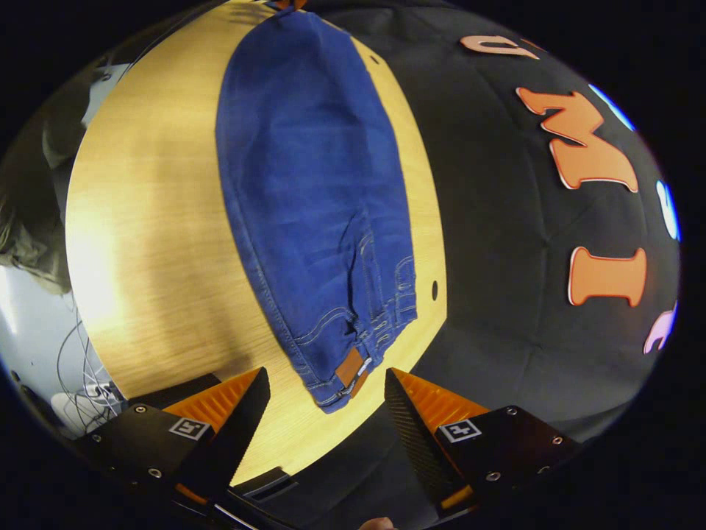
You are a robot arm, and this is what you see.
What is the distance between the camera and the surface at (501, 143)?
Maybe 42.6 centimetres.
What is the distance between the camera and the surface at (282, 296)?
Maybe 16.3 centimetres.
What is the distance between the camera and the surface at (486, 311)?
Maybe 55.0 centimetres.
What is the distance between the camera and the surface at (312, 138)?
Maybe 18.7 centimetres.
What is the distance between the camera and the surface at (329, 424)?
Maybe 21.7 centimetres.
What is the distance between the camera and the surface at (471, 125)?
Maybe 45.9 centimetres.
